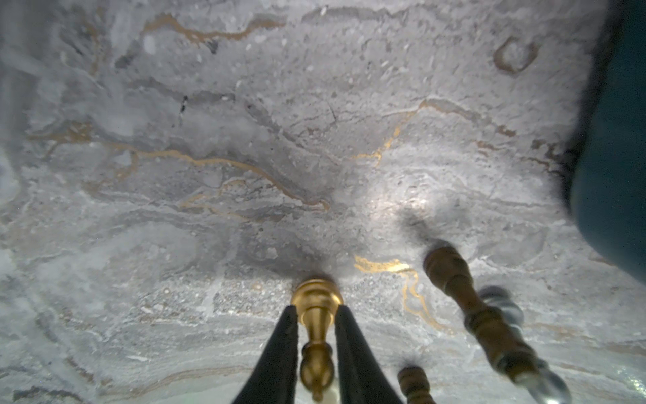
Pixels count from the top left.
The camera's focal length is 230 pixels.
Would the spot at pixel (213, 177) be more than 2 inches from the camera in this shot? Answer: Yes
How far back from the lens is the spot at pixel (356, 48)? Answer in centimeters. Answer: 7.5
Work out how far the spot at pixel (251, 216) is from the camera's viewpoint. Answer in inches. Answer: 3.9
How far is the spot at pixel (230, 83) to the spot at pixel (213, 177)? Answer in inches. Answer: 1.4
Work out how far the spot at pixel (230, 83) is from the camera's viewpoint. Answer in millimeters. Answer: 79
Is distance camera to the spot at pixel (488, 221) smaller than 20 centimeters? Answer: Yes
